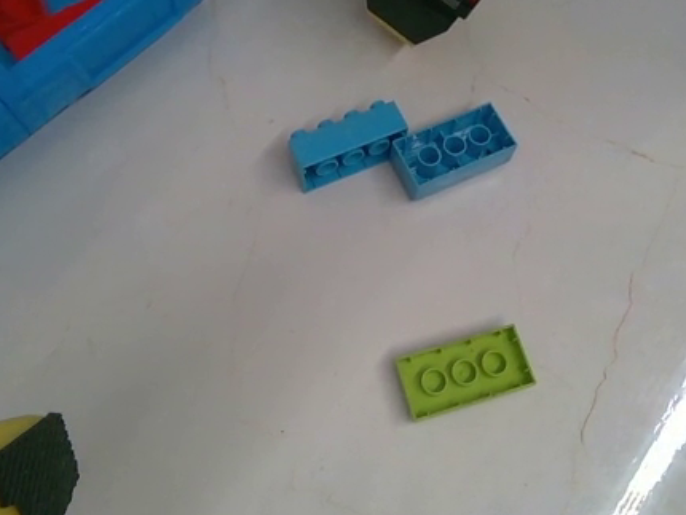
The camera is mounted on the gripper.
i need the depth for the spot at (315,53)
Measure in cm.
approx. 38.8 centimeters
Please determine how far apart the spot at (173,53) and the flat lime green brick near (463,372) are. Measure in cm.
approx. 25.8 centimeters
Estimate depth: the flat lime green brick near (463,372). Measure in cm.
approx. 31.5 centimeters
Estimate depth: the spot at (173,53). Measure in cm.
approx. 38.7 centimeters
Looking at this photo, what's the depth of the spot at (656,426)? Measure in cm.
approx. 31.4 centimeters
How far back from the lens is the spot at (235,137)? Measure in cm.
approx. 36.7 centimeters
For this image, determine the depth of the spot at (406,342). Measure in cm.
approx. 32.7 centimeters
